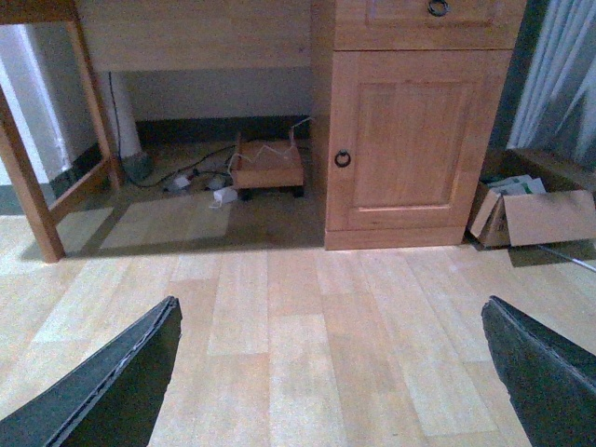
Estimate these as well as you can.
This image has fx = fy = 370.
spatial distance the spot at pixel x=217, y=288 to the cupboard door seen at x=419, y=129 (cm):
65
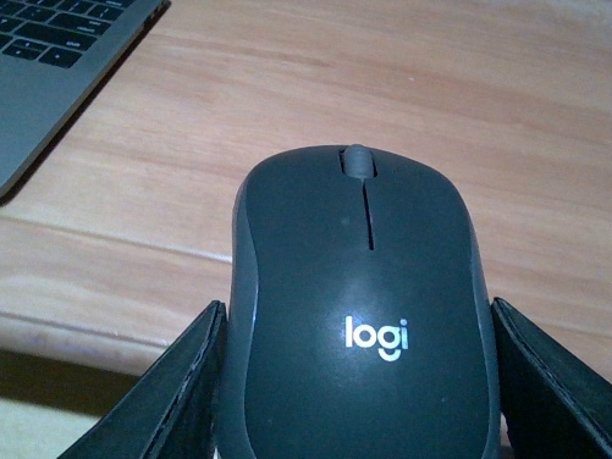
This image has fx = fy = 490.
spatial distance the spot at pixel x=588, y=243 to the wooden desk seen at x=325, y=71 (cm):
18
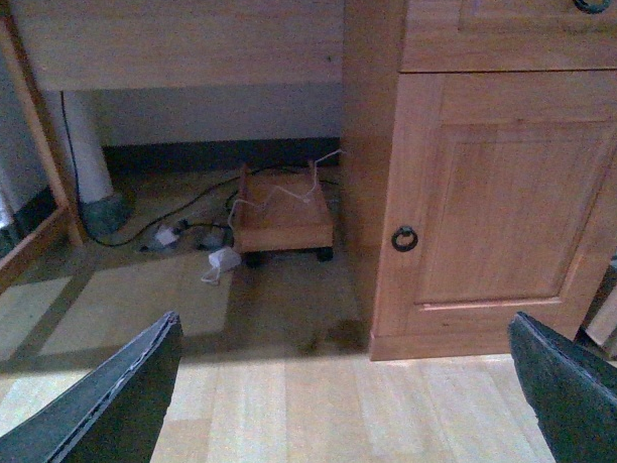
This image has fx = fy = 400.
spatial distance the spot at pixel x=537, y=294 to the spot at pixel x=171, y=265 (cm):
86
